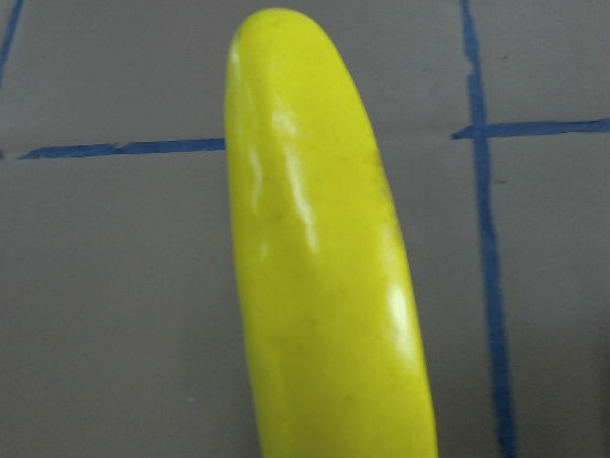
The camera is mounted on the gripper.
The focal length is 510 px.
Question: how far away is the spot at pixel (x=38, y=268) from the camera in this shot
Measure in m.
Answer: Its depth is about 0.372 meters.

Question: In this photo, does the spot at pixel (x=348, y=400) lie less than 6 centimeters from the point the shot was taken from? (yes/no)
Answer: no

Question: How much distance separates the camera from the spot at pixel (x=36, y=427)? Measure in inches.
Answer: I'd estimate 13.1 inches.

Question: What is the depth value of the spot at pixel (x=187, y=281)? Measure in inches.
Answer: Its depth is about 13.7 inches.

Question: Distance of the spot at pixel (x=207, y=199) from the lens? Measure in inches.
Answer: Its depth is about 14.4 inches.

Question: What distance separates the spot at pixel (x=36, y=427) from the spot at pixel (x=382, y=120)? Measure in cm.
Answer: Approximately 31.1 centimeters.

